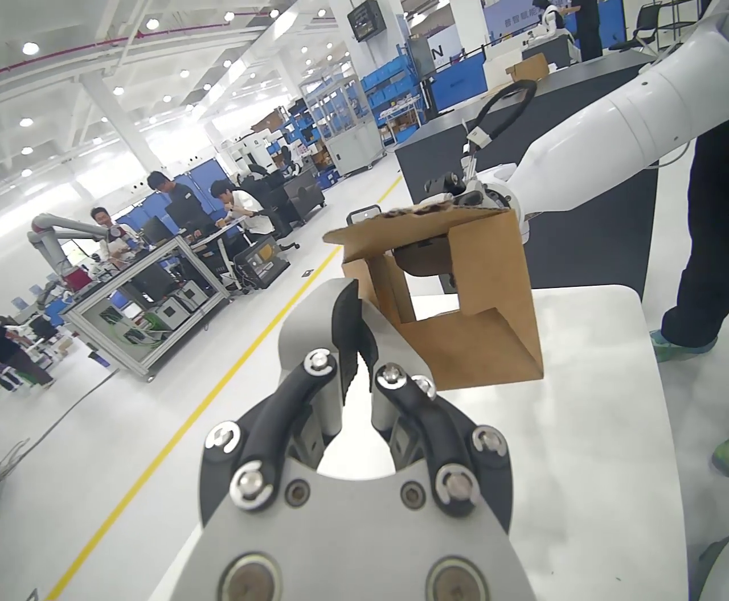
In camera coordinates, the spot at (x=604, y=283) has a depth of 95 centimeters.
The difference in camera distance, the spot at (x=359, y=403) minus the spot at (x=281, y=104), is -567 centimeters.
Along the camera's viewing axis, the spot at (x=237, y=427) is 7 centimeters out.
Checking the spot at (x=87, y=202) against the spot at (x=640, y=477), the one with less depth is the spot at (x=640, y=477).
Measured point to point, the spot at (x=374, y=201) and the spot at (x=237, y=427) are 381 centimeters apart.
